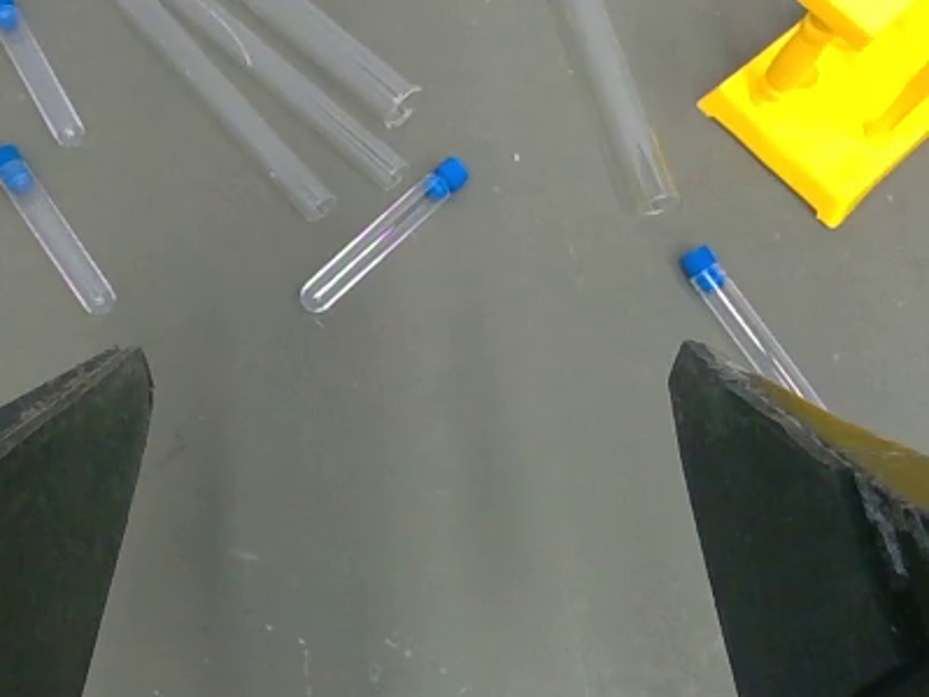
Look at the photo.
> After applying np.flipud to the image, which would appear lower, the thin tube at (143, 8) or the blue-capped vial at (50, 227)?
the thin tube
> Judging by the camera image, is 'the gripper is not to the right of the thin tube' true or false?
false
> Relative to the thin tube, is steering to the left a move away from or toward it?
toward
> Suppose the picture were reflected as in a mirror. Where would the gripper sit relative to the blue-capped vial, left or right?
left
> Viewed in portrait after an anticlockwise quarter-turn, does the blue-capped vial lie toward the bottom or top?
bottom
